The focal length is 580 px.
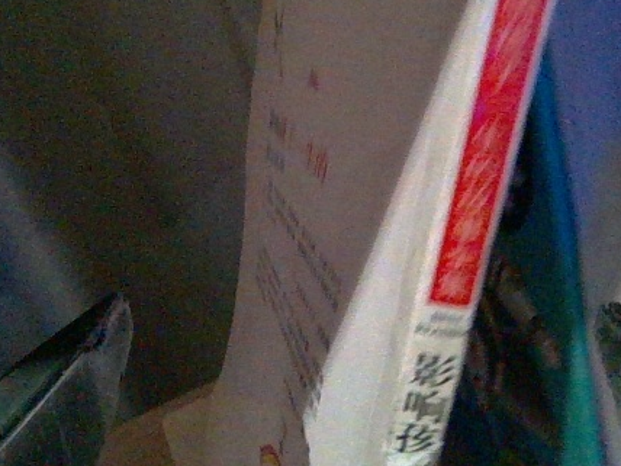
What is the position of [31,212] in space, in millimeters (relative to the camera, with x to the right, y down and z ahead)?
(-198, -15, 408)

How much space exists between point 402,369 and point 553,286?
6.2 centimetres

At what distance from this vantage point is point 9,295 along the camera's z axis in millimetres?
422

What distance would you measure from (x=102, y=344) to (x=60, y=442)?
1.5cm

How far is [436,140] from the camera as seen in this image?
0.069m

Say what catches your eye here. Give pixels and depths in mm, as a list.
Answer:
- white-spined book (425, 320): 75 mm

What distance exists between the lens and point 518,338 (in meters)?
0.147

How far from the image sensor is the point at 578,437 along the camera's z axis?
0.136 m

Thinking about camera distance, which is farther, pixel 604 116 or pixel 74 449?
pixel 604 116

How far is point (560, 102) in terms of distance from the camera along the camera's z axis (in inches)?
4.27

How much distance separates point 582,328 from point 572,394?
1.8 centimetres

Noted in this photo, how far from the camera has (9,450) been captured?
6.9cm

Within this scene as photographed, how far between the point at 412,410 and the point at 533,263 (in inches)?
2.44

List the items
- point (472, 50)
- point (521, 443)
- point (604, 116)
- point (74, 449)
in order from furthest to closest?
point (521, 443), point (604, 116), point (74, 449), point (472, 50)

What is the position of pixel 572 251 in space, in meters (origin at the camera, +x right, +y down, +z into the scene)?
(0.053, 0.004, 0.118)

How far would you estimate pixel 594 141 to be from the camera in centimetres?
11.2

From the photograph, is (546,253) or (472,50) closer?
(472,50)

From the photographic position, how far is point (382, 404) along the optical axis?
8.3 centimetres
